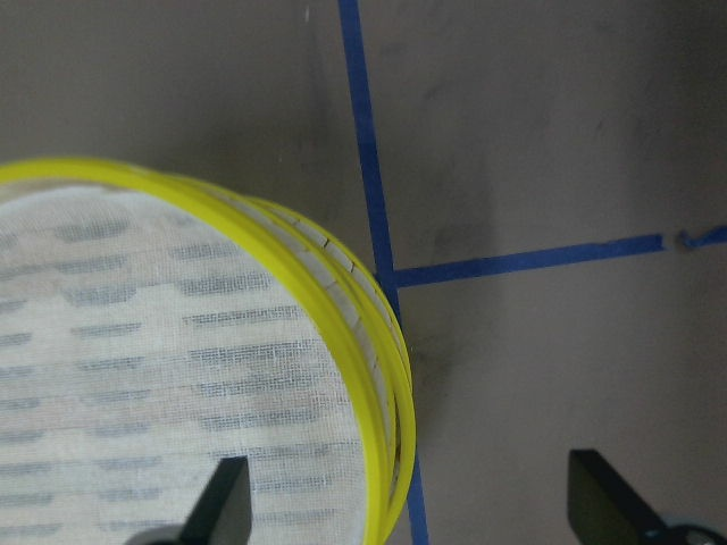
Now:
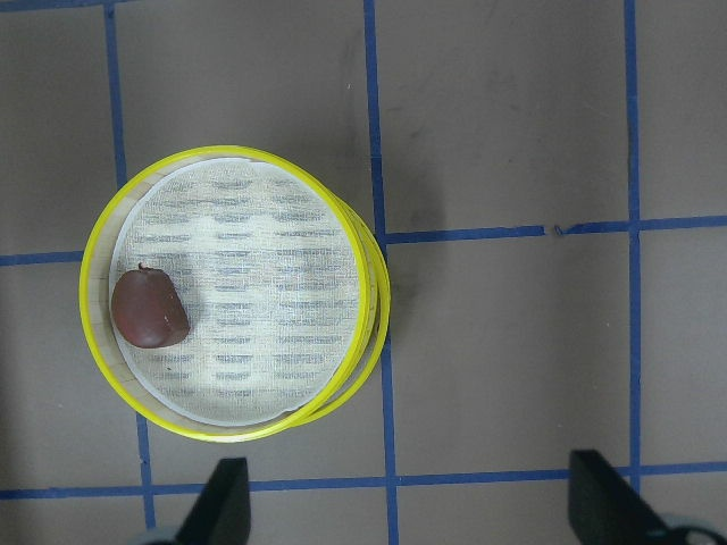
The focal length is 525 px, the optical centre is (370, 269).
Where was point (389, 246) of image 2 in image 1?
[401, 292]
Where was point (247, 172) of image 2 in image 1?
[109, 209]
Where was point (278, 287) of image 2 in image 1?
[205, 425]
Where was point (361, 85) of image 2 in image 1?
[329, 14]
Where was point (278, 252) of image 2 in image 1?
[196, 357]
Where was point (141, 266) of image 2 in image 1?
out of view
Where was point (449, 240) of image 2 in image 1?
[502, 272]
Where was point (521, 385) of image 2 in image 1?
hidden
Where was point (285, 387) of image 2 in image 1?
out of view
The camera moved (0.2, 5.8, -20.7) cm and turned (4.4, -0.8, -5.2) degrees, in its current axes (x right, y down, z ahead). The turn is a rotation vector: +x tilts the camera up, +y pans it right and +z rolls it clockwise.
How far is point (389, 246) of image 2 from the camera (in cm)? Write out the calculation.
Match in image 1: (401, 292)
Lens distortion: small
Without the rotation = (401, 292) rotated by (-4.4, 0.8, 5.2) degrees = (405, 336)
Shift in y = 336 - 246 = 90 px
Pixels from centre = 336 - 269 = 67 px
Depth = (focal length * move down - pixels from centre * move ahead) / shift = (525 * 5.8 - 67 * (-20.7)) / 90 = (3045 - (-1386.9)) / 90 = 4431.9 / 90 = 49.2 cm
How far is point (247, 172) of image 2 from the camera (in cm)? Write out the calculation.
Match in image 1: (109, 209)
Lens distortion: small
Without the rotation = (109, 209) rotated by (-4.4, 0.8, 5.2) degrees = (125, 227)
Shift in x = 125 - 247 = -122 px
Pixels from centre = 125 - 370 = -245 px
Depth = (focal length * move right - pixels from centre * move ahead) / shift = (525 * 0.2 - (-245) * (-20.7)) / (-122) = (105 - 5071.5) / (-122) = -4966.5 / (-122) = 40.7 cm
